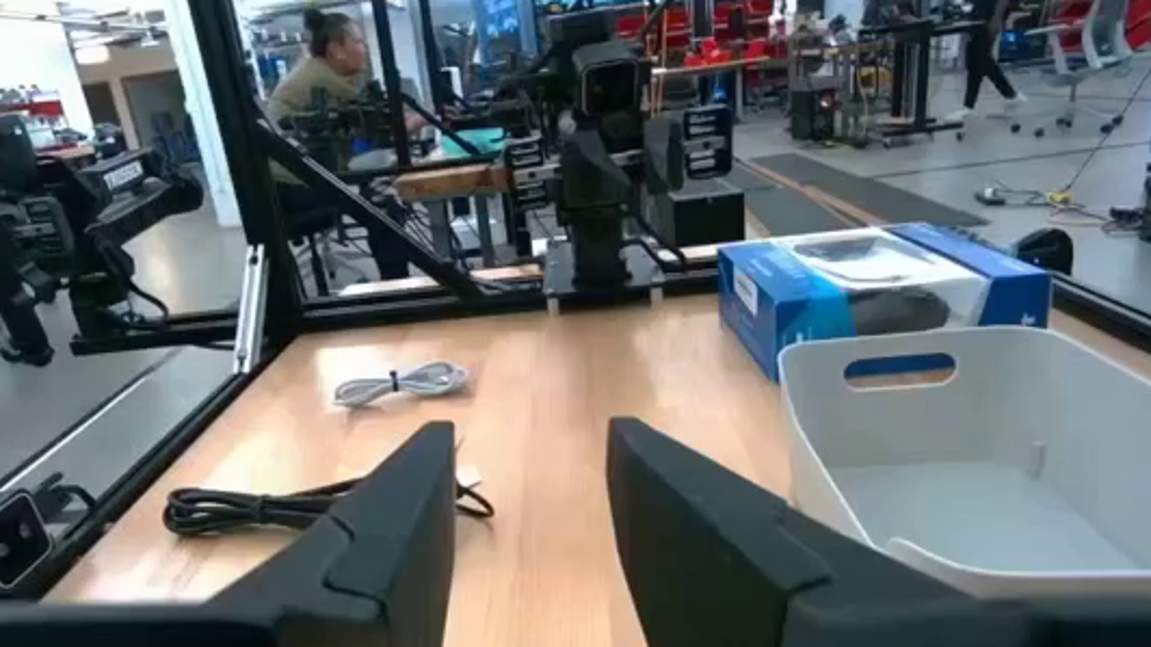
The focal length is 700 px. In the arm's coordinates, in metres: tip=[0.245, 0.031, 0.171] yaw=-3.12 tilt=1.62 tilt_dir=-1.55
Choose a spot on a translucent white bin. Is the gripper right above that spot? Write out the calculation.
Translucent white bin: pixel (996, 455)
Spot straight below the gripper: below the picture
Error right in the picture ≈ 0.264 m
Error up in the picture ≈ 0.261 m
Picture right, in the arm's axes = (cos(yaw), sin(yaw)) = (cos(-3.12), sin(-3.12)) = (-1.000, -0.022)
Picture up, in the arm's axes = (-sin(yaw), cos(yaw)) = (0.022, -1.000)
Move = error right × picture right + error up × picture up = 0.264 × (-1.000, -0.022) + 0.261 × (0.022, -1.000) = (-0.258, -0.267) m
Target = tip + move = (0.245, 0.031) + (-0.258, -0.267) = (-0.013, -0.236) m
Length of the move = √((-0.258)² + (-0.267)²) = 0.371 m
Lined up (within 0.02 m)? 0.371 ≥ 0.02, so no
